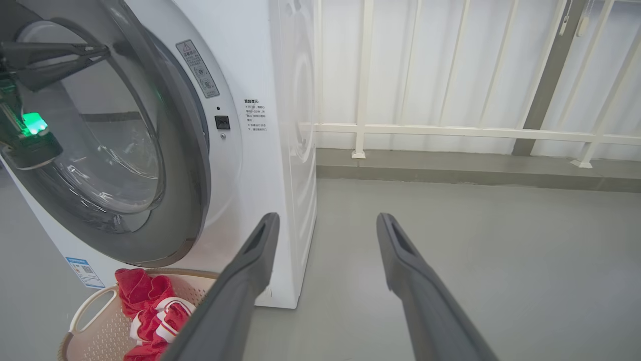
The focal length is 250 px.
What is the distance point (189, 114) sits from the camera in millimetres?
276

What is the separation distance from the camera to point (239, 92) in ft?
1.136

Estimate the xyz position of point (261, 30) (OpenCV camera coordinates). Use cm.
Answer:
(-7.4, -21.7, 30.7)

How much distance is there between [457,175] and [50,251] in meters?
1.665

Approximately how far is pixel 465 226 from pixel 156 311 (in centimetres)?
97.6

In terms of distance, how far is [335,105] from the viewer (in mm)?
1248

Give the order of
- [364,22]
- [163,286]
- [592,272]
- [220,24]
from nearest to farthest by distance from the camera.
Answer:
[220,24], [163,286], [592,272], [364,22]

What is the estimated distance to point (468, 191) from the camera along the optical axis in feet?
3.794

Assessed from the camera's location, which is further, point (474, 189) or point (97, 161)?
point (474, 189)

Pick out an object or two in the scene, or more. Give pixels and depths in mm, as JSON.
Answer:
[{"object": "washing machine", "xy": [260, 175], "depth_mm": 411}, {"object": "door", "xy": [193, 150], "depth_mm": 290}, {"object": "white railing", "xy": [450, 130], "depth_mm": 1210}]

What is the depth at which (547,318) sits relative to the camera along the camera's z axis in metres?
0.573

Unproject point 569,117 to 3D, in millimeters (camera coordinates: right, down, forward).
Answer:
(1298, -440, 1218)

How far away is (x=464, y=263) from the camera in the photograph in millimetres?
748

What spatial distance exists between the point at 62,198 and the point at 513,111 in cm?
171.5

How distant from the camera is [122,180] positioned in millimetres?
452

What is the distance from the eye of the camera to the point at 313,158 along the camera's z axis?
2.596ft

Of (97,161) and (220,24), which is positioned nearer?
(220,24)

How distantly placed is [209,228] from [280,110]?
0.893 feet
